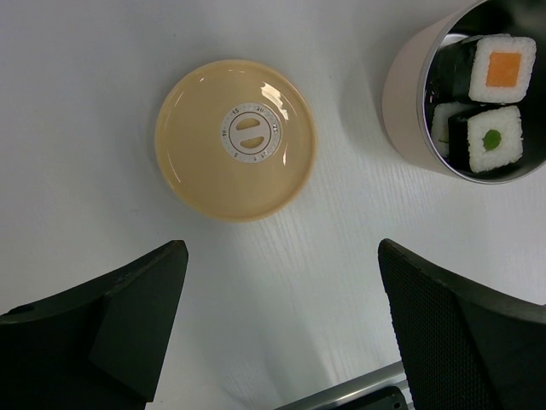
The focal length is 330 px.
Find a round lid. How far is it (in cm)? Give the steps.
Location: (235, 138)
Edge pixels: (178, 83), (292, 197)
Size in pixels = sqrt((292 - 178)**2 + (197 - 83)**2) = 161 px
Physical size ~ 11.4 cm
Distance from the camera = focal length * physical size / size in pixels = 330 * 11.4 / 161 = 23.4 cm
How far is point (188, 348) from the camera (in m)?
0.288
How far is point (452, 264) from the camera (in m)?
0.305
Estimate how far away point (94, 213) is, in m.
0.250
